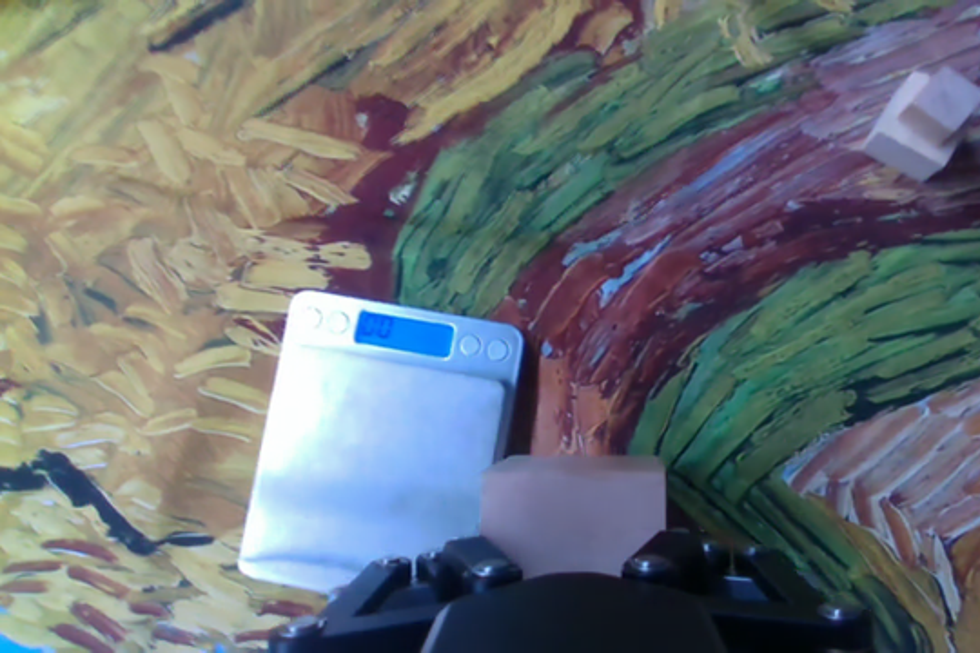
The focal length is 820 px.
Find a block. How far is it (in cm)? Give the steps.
Location: (940, 107)
Edge pixels: (921, 89), (962, 122)
Size in the image = √((962 - 921)² + (122 - 89)²) = 53 px
Physical size ≈ 1.9 cm
Distance from the camera = focal length · physical size / size in the image = 820 · 1.9 / 53 = 29.4 cm
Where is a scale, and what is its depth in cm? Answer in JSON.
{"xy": [389, 418], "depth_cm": 34.7}
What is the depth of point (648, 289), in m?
0.36
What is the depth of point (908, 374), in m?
0.34
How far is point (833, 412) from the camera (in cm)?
34.5
